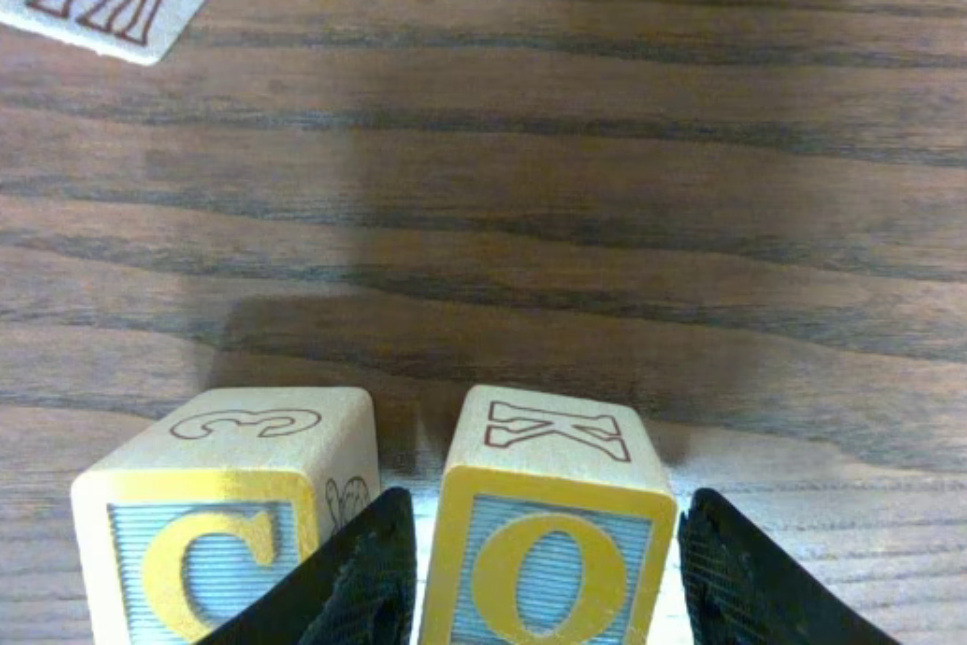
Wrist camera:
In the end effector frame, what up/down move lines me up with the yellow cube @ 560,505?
Approximately 1.8 cm up.

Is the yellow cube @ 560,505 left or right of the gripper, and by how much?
I'd say 0.3 cm to the right.

